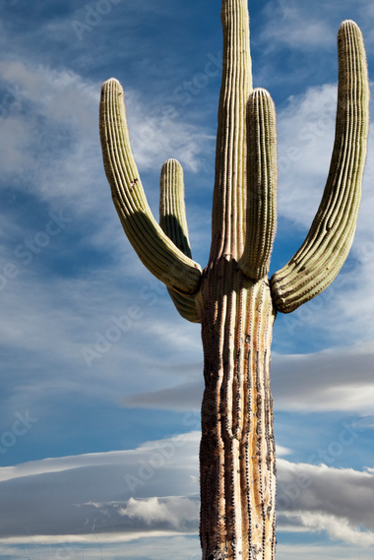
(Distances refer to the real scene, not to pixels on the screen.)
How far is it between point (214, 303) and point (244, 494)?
7.17ft

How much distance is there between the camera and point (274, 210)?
7792 millimetres

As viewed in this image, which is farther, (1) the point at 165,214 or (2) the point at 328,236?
(1) the point at 165,214

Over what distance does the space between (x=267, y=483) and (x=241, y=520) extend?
47 cm

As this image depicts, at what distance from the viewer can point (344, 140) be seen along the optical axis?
8.82 meters

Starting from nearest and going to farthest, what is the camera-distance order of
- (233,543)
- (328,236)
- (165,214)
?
(233,543) → (328,236) → (165,214)

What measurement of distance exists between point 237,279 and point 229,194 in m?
1.28

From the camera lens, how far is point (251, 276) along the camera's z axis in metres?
8.09

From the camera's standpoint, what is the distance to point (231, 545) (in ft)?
22.8

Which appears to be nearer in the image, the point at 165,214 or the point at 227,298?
the point at 227,298

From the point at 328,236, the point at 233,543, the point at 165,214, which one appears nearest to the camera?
the point at 233,543

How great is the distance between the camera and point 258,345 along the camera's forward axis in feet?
25.8

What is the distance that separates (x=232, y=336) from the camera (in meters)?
7.85

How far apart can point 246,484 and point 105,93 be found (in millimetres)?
5626

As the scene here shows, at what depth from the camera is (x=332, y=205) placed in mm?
8672

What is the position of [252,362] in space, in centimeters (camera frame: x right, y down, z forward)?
(72, 90, 774)

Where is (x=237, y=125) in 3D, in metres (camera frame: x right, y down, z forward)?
(0.67, -2.00, 9.35)

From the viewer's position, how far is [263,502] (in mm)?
7179

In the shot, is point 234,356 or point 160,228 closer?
point 234,356

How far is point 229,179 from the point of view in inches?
355

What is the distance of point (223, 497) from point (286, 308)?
7.81 feet

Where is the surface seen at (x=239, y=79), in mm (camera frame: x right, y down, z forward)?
(714, -2681, 9668)

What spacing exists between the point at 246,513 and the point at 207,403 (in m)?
1.25
